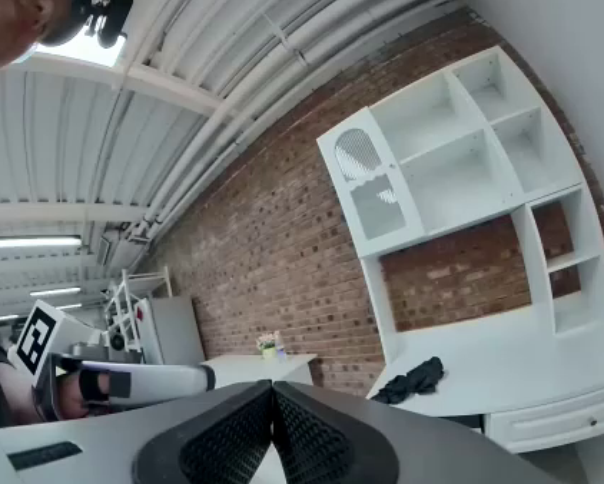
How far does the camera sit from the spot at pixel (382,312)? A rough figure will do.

~97 cm

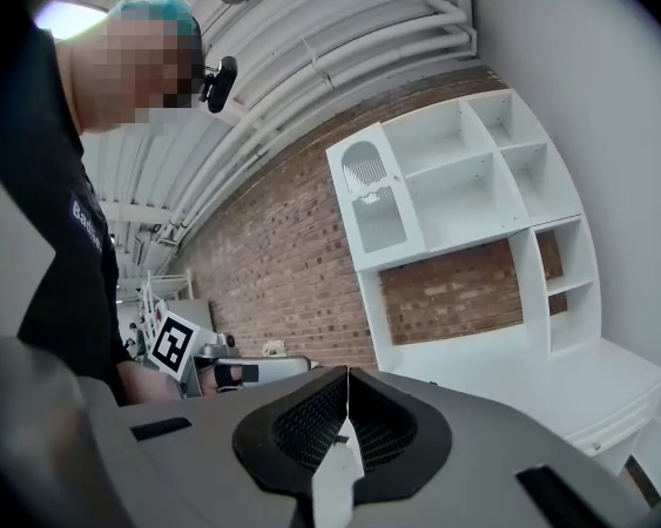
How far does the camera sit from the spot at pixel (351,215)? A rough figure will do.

~76 cm

